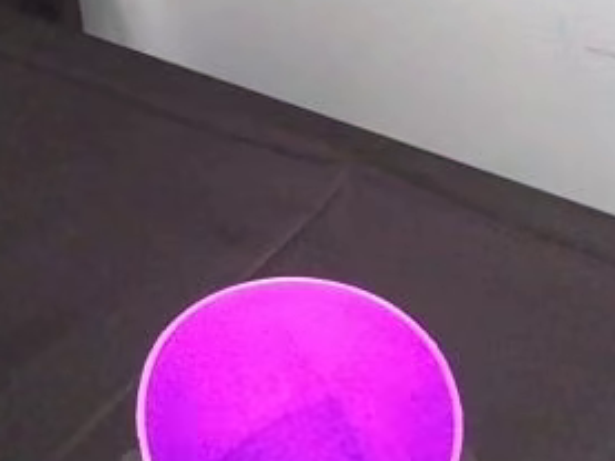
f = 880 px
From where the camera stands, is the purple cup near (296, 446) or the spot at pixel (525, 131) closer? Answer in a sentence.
Pretty sure it's the purple cup near (296, 446).
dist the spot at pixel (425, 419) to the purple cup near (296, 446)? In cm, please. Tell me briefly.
roughly 3.3 cm
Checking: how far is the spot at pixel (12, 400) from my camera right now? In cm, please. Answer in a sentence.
The depth is 34.8 cm.
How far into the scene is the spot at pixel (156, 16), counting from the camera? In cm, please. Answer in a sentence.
The depth is 95.3 cm.
